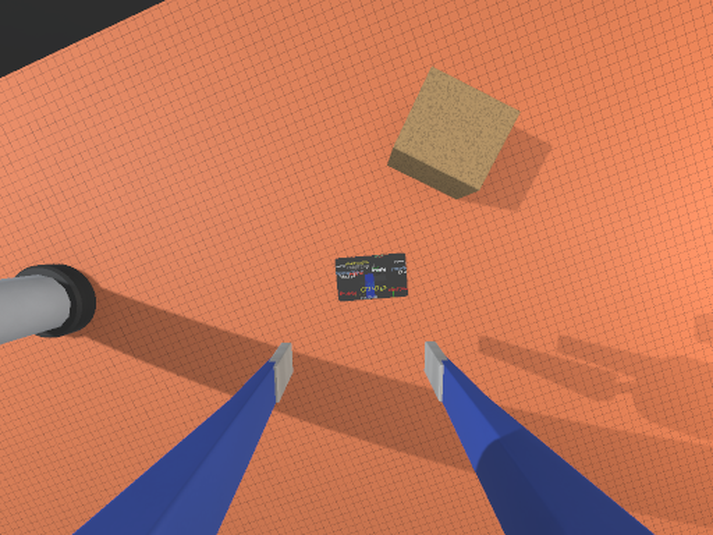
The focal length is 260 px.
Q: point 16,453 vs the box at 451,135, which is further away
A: Point 16,453.
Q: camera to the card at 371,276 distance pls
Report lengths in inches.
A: 12.6in.
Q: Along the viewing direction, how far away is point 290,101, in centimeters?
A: 29.9cm.
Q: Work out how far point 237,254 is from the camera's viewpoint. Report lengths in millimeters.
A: 321mm.
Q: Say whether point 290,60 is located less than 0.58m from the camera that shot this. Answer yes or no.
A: Yes.
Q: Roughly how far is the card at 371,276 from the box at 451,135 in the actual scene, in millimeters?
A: 169mm.
